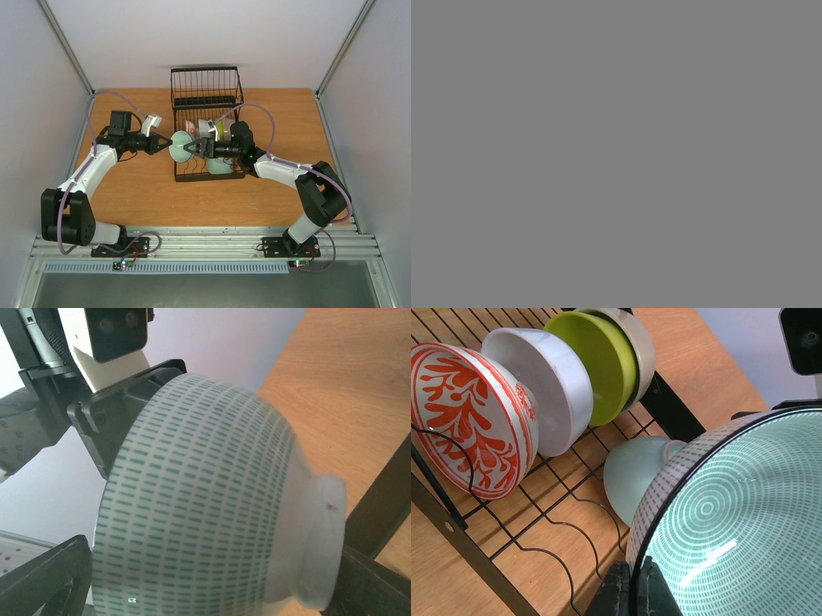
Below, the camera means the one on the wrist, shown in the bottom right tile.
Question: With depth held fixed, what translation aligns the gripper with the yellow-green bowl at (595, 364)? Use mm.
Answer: Left by 38 millimetres, up by 45 millimetres.

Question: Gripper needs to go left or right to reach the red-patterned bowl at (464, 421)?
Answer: Left.

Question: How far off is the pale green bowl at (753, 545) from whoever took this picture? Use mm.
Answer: Approximately 150 millimetres.

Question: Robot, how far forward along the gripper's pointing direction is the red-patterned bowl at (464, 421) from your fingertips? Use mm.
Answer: Approximately 173 millimetres.

